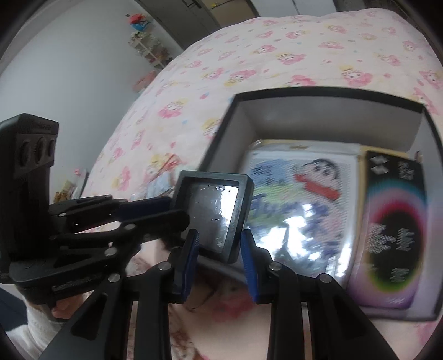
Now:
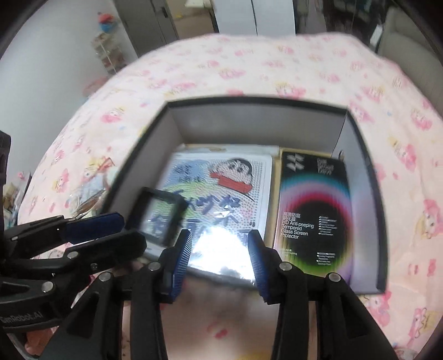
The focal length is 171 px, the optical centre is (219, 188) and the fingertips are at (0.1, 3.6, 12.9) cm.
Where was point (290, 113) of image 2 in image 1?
[368, 107]
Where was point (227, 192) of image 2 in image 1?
[314, 199]
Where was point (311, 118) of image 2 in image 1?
[390, 114]
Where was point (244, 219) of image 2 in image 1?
[332, 230]
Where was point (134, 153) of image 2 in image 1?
[211, 150]
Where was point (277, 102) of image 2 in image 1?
[354, 93]
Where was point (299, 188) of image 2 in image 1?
[384, 196]
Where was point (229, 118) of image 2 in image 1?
[307, 112]
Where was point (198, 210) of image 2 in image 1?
[284, 218]
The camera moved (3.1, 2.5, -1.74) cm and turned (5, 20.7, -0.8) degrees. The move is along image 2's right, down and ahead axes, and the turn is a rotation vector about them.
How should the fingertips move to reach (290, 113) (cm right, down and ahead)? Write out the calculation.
In image 1: (368, 107)
Lens distortion: too large to triangulate
Estimated depth ≈ 22.4 cm
Right of the camera ≈ 10.7 cm
Down from the camera ≈ -11.3 cm
Offset = (right, down, depth) − fingertips = (10.7, -11.3, 22.4) − (0.1, 3.6, 12.9) = (10.6, -14.9, 9.5) cm
Between the fingers? no
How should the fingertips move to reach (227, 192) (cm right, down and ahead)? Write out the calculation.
In image 1: (314, 199)
Lens distortion: noticeable, but triangulation still works here
Corrected for the turn = (314, 199) rotated by (-5, -20.7, 0.8) degrees = (244, 213)
Disparity in y = 213 − 192 = 21 px
Pixels from centre = 213 − 188 = 25 px
Depth = (focal length × move down − pixels from centre × move ahead) / disparity = (171 × 2.5 − 25 × (-1.74)) / 21 = (427.5 − (-43.5)) / 21 = 471 / 21 = 22.4 cm
Right of the camera = (x − centre x) × depth / focal length = (227 − 219) × 22.4 / 171 = 1.0 cm
Down from the camera = (y − centre y) × depth / focal length = (192 − 188) × 22.4 / 171 = 0.5 cm
Offset = (right, down, depth) − fingertips = (1.0, 0.5, 22.4) − (0.1, 3.6, 12.9) = (0.9, -3.1, 9.5) cm
Between the fingers? no
